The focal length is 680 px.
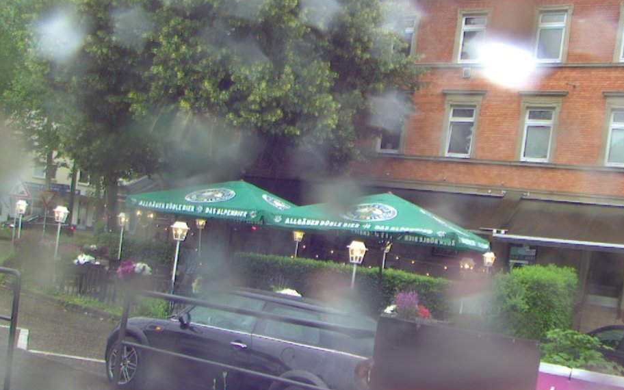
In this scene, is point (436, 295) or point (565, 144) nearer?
point (436, 295)

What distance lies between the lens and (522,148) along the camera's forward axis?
81.8 feet

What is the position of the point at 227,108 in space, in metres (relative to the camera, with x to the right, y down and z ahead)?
(-2.31, -2.23, 18.51)

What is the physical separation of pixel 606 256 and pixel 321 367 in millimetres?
20384

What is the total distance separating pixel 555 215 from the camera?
76.1 ft

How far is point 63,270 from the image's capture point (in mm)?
18297

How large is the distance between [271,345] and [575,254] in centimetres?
1926

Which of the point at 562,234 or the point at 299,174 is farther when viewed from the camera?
the point at 299,174

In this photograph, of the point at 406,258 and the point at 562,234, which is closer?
the point at 562,234

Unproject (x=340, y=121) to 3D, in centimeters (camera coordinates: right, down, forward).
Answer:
(85, -216, 2120)

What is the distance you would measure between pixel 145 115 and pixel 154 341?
12.0 metres

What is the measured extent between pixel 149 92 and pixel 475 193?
479 inches

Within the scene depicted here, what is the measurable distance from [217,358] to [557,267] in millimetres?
14646

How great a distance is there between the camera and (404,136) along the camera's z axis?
2693 centimetres

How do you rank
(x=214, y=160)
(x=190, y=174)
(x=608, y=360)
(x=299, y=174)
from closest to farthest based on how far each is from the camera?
(x=608, y=360) → (x=214, y=160) → (x=299, y=174) → (x=190, y=174)

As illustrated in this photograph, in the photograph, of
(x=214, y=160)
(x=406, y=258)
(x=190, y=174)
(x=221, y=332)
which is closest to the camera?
(x=221, y=332)

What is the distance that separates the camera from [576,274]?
64.5ft

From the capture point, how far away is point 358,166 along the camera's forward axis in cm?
2767

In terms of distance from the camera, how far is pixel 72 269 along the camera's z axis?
1773 centimetres

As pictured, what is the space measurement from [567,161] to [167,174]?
1503 centimetres

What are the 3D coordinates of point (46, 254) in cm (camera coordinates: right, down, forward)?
(-698, 150, 1743)

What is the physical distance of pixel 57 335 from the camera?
443 inches

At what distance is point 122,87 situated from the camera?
2016 cm
